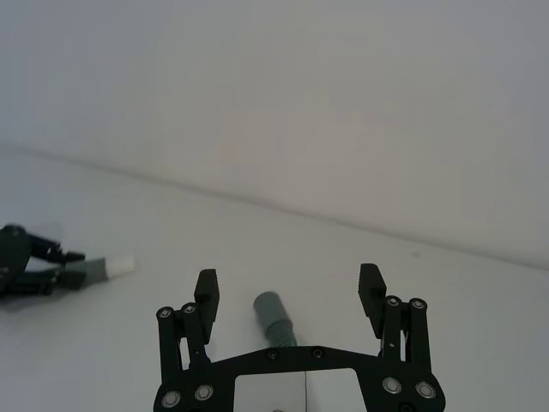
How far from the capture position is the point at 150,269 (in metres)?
0.379

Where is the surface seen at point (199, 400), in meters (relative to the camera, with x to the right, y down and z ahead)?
(-0.023, 0.058, 0.100)

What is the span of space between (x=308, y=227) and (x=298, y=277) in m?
0.110

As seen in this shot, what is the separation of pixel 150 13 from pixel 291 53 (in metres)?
0.199

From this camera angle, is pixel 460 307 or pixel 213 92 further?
pixel 213 92

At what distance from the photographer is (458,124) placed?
39.2cm

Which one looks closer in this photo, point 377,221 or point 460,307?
point 460,307

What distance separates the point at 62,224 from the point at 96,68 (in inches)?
9.63

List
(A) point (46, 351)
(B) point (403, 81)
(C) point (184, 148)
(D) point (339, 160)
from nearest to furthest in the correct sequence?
(A) point (46, 351) → (B) point (403, 81) → (D) point (339, 160) → (C) point (184, 148)

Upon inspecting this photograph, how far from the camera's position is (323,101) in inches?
16.85

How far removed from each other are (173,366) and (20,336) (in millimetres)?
258

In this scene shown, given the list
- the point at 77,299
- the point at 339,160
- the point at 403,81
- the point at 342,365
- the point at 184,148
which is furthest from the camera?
the point at 184,148

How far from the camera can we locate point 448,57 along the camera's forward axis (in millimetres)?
362

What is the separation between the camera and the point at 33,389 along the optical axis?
25.0 cm

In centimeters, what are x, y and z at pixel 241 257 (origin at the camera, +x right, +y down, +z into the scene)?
(-4.2, 6.2, 40.4)

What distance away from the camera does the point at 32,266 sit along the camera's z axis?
363mm

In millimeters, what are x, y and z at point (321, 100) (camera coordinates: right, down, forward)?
(57, -134, 429)

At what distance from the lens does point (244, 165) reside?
0.518 m

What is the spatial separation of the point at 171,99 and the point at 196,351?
44.9cm

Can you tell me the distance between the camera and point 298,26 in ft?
1.286

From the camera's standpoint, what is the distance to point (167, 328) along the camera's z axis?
0.448ft

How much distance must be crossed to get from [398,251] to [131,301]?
0.320 m

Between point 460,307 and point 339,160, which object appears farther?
point 339,160
